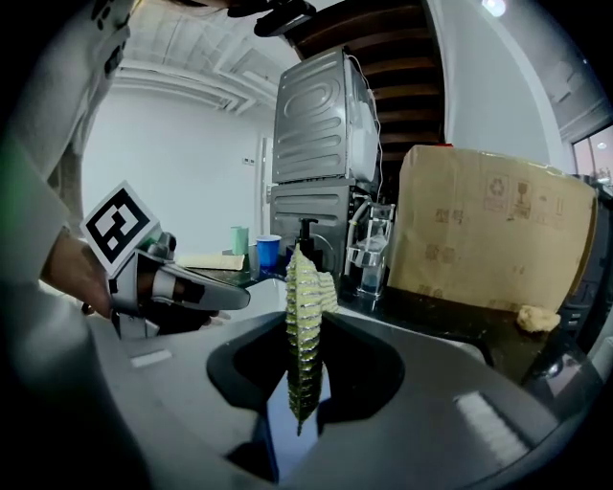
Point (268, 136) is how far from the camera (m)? 2.214
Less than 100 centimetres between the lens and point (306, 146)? Yep.
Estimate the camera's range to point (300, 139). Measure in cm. 65.6
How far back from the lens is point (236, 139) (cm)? 178.8
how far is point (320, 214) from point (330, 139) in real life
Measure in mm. 354
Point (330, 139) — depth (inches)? 22.5
